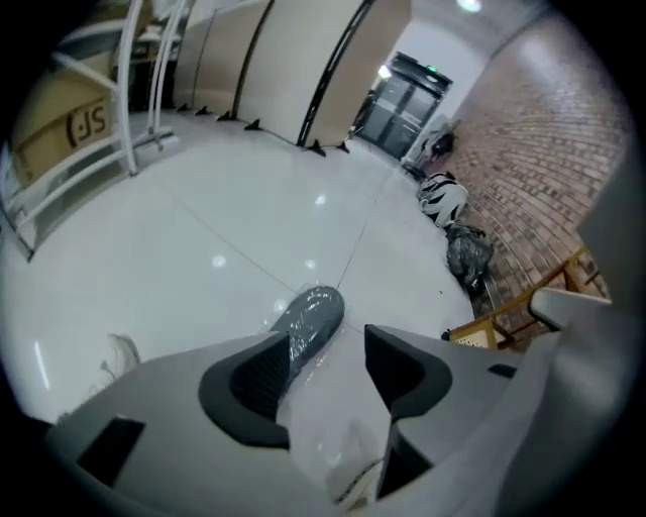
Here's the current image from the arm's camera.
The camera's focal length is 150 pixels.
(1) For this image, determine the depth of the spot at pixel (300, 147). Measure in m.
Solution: About 1.022 m.
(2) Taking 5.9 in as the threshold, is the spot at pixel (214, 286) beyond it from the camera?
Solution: Yes.
